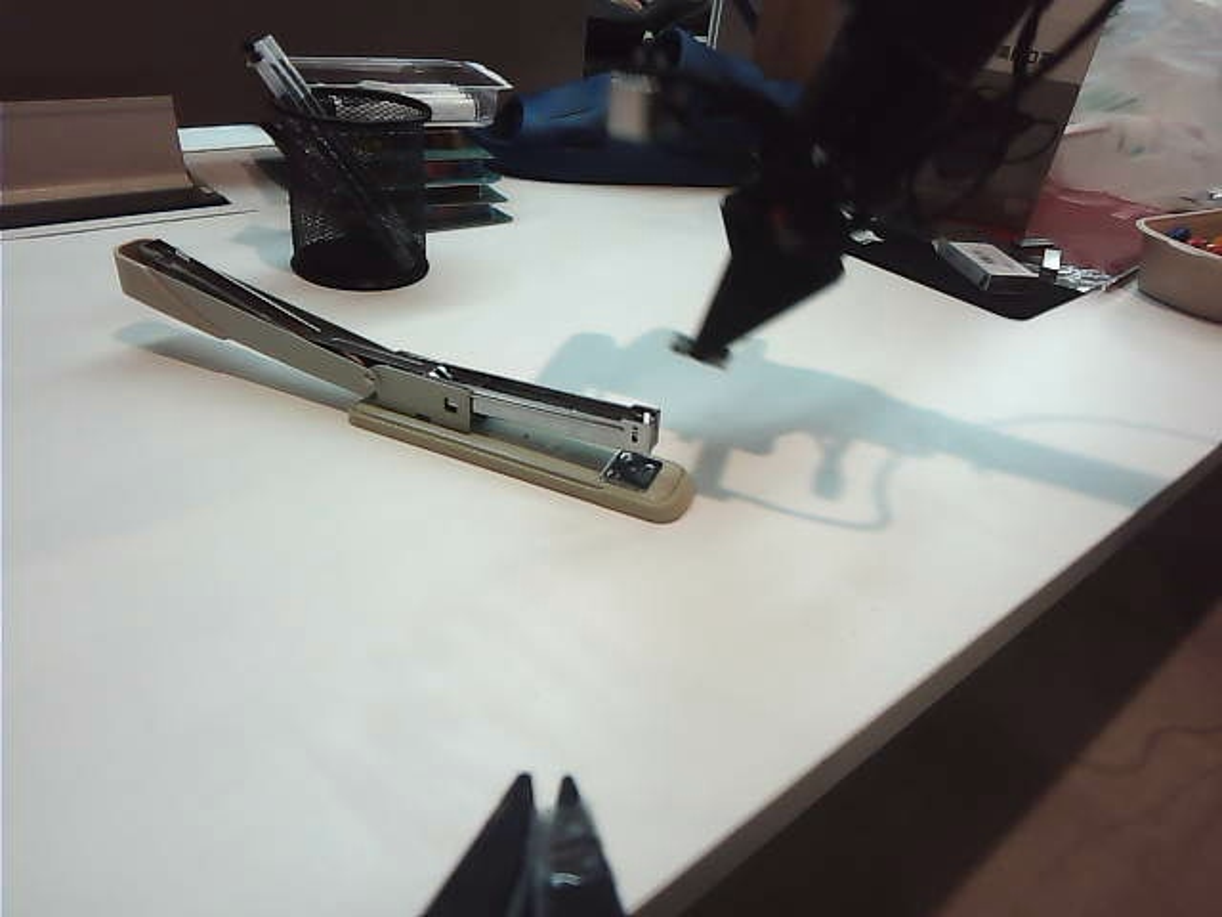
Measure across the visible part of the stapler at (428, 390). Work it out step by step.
Real span ≈ 28.9 cm
Edge pixels: (120, 286), (690, 479)
Span in the image = √((690 − 120)² + (479 − 286)²) = 602 px
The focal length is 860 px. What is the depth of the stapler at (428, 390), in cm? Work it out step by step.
Depth = focal length × real span ÷ span in the image = 860 × 28.9 ÷ 602 = 41.3 cm
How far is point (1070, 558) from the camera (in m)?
0.378
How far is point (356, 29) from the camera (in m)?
0.750
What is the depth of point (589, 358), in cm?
48.7
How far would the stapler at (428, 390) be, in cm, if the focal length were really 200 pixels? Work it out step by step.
Depth = focal length × real span ÷ span in the image = 200 × 28.9 ÷ 602 = 9.6 cm
